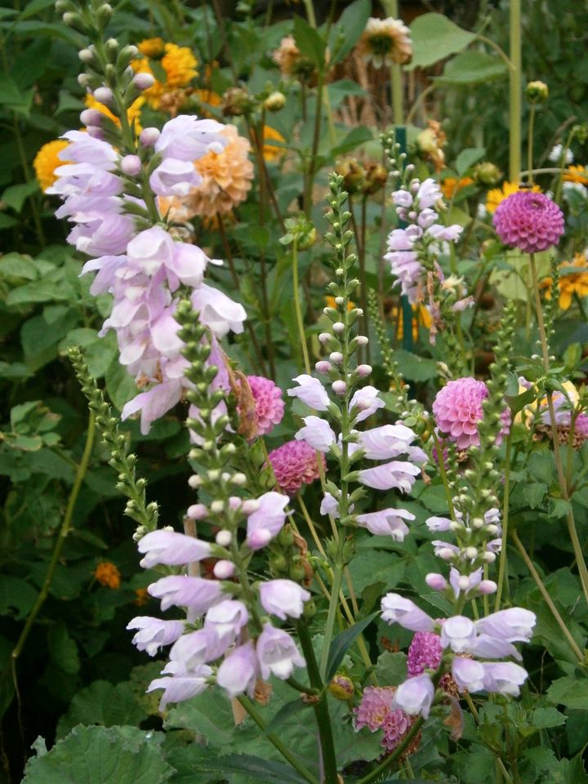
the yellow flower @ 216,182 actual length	89 millimetres.
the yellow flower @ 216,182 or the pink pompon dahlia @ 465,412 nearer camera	The pink pompon dahlia.
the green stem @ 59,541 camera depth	1114 millimetres.
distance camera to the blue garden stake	1226 millimetres.
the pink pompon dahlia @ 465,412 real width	50 millimetres.
